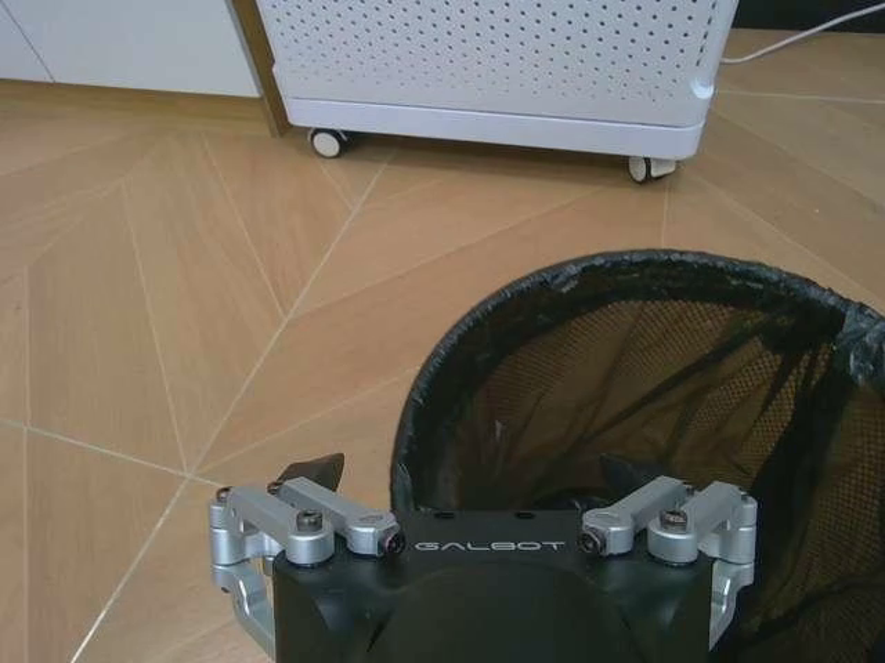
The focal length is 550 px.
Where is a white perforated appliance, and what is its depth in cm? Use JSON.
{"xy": [610, 76], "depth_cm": 59.8}
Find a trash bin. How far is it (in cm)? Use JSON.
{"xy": [610, 372], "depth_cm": 31.6}
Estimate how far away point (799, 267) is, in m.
0.605
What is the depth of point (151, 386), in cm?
58.1
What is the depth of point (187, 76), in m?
0.805
